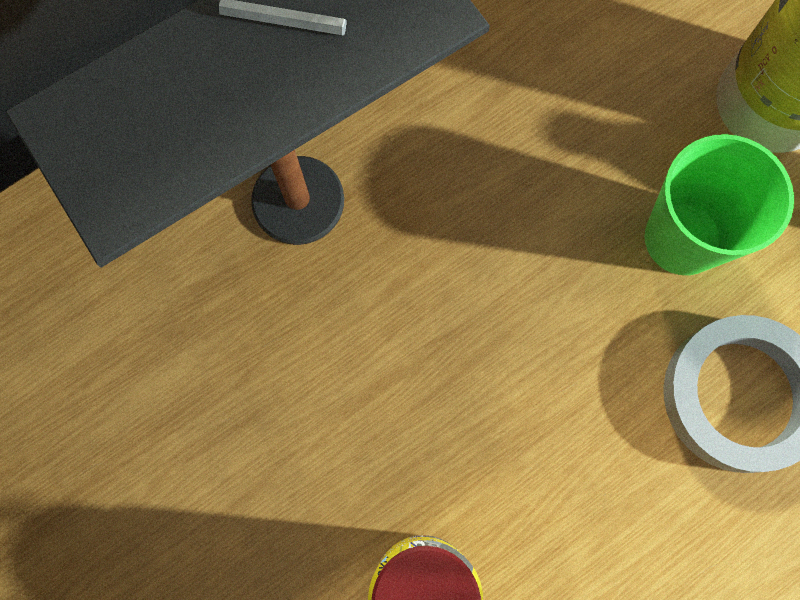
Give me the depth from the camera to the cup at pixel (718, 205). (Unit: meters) 0.617 metres
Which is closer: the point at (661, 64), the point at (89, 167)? the point at (89, 167)
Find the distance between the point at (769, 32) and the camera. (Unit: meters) 0.562 metres
